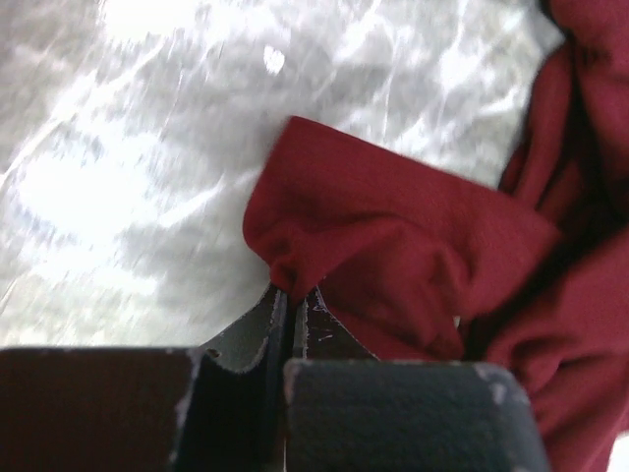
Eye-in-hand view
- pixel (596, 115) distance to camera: 14.7 cm
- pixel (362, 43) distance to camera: 13.0 cm
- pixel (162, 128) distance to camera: 12.3 cm
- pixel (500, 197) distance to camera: 15.9 cm
